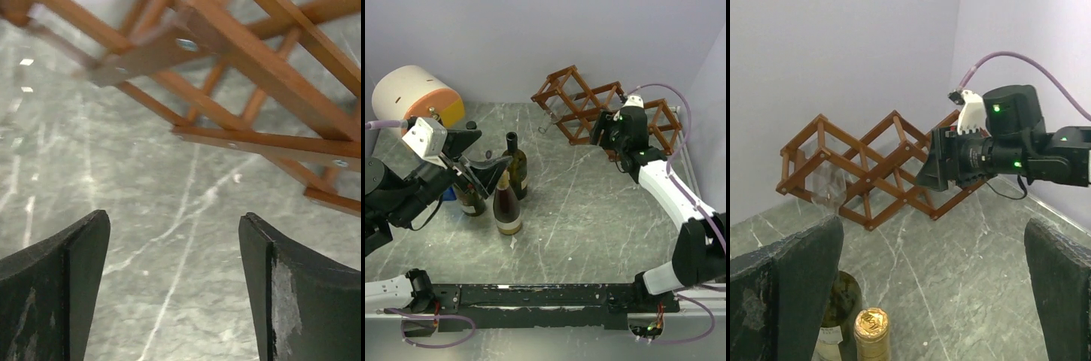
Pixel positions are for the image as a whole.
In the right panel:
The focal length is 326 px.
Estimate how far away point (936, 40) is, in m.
0.881
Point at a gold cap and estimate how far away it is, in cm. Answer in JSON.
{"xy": [870, 329], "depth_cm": 26.2}
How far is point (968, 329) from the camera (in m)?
0.596
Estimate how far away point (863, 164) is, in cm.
67.6
